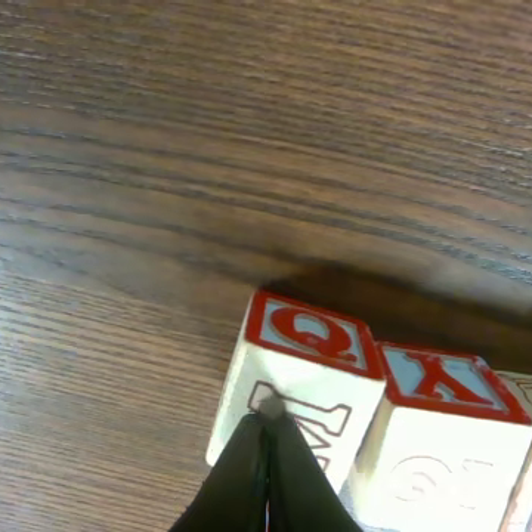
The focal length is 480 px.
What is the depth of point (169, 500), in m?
0.141
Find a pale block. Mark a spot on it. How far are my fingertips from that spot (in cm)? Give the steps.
Where the fingertips would meet: pixel (265, 441), depth: about 9.5 cm
Pale block: pixel (305, 361), depth: about 9.2 cm
Ahead = object depth - fingertip depth = 9.2 - 9.5 = -0.3 cm
Right of the fingertips: about 0.8 cm
Down from the fingertips: about -1.6 cm
Total distance = sqrt(ahead^2 + right^2 + down^2) = sqrt((-0.3)^2 + 0.8^2 + (-1.6)^2) = 1.8 cm
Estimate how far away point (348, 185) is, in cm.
11.1
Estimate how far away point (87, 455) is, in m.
0.138
